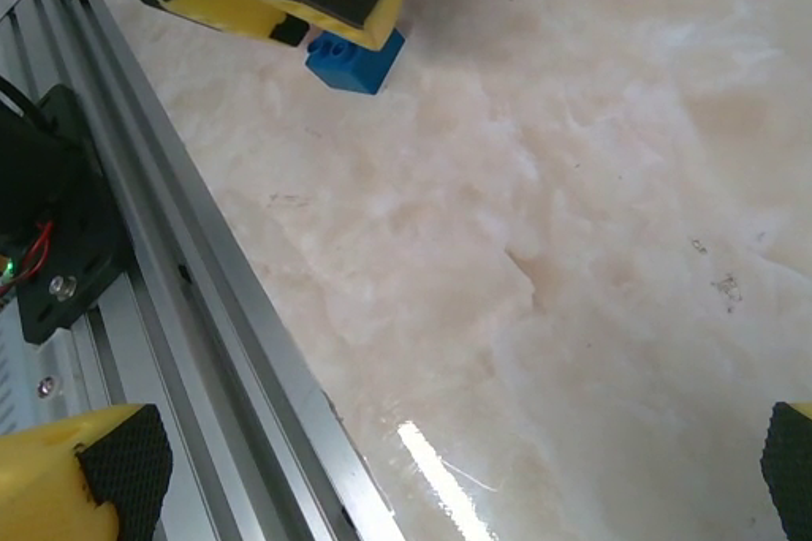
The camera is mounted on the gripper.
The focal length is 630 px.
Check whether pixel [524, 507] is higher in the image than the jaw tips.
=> No.
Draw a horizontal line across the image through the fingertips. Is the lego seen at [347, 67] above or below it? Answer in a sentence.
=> The lego seen at [347, 67] appears above the fingertips in the image.
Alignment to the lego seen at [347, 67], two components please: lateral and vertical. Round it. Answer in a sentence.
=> I'd say 2 in left and 0 in up.
